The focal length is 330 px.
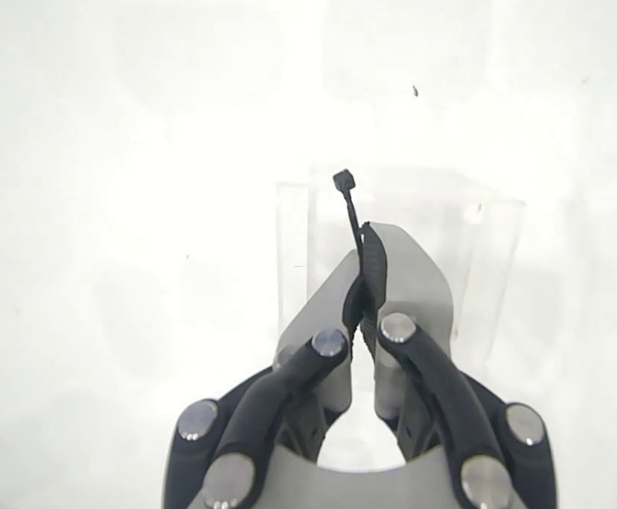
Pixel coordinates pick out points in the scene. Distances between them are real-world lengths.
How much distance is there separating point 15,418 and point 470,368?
0.310m

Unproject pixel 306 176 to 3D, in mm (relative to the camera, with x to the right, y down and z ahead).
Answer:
(1, -38, 164)

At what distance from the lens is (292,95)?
153 mm

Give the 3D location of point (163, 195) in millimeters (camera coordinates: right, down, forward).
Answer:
(-69, -30, 189)

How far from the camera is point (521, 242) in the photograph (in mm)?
145

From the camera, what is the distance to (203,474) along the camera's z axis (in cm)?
7.1

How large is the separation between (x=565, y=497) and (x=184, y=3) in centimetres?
35.4

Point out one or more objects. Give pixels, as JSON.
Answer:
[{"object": "clear box", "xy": [488, 251]}, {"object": "zip tie", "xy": [348, 199]}]

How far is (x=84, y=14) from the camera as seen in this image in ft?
0.543

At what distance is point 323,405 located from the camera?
0.086 metres

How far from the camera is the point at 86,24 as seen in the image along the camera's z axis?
0.167 metres

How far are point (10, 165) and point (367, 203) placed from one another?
0.180m

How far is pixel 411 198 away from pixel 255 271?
0.093 meters

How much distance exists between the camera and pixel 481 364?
0.175 m

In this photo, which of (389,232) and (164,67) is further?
(164,67)

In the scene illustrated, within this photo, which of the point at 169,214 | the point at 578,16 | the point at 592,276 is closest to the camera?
the point at 578,16

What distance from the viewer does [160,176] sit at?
0.186 m

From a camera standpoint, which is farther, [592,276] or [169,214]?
[169,214]
